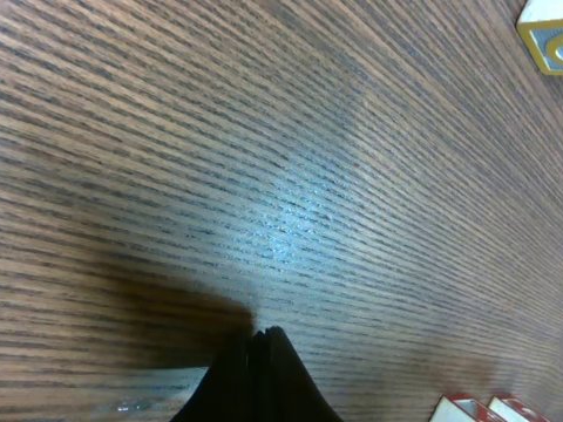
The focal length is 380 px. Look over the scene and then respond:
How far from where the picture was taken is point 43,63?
56mm

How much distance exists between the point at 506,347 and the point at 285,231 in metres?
0.171

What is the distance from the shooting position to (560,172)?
17.1 centimetres

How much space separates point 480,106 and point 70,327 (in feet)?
0.420

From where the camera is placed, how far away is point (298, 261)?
3.91 inches

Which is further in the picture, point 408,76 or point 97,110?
point 408,76

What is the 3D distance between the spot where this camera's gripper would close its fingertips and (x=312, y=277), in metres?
0.023

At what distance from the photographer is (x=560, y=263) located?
0.207 m

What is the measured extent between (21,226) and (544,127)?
0.173 m

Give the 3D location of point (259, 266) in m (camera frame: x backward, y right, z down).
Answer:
(-0.092, -0.005, 0.014)

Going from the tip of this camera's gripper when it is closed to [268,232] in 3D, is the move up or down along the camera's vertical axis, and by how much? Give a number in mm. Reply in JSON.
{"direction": "up", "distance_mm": 29}

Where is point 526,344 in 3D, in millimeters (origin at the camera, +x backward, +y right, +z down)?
(-217, 135, 74)

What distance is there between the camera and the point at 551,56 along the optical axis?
0.408 feet

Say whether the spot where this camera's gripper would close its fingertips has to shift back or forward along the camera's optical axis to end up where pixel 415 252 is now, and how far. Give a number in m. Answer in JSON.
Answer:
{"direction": "forward", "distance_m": 0.033}

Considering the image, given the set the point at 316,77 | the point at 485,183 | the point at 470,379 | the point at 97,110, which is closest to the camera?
the point at 97,110

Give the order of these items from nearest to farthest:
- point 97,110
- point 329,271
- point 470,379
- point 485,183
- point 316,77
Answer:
1. point 97,110
2. point 316,77
3. point 329,271
4. point 485,183
5. point 470,379

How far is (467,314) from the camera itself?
6.47 inches

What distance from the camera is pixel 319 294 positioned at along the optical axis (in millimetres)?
108

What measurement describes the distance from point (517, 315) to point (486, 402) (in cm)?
5.5

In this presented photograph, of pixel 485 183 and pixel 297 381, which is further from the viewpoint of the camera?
pixel 485 183

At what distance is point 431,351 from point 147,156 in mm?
139

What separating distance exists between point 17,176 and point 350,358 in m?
0.108

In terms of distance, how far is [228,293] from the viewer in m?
0.090

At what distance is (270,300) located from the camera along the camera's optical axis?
0.322 feet

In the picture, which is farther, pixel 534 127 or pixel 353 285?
pixel 534 127

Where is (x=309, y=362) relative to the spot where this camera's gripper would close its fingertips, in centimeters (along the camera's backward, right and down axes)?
(-2.0, 1.4, 1.2)

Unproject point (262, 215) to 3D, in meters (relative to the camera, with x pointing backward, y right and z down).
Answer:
(-0.088, -0.005, 0.001)
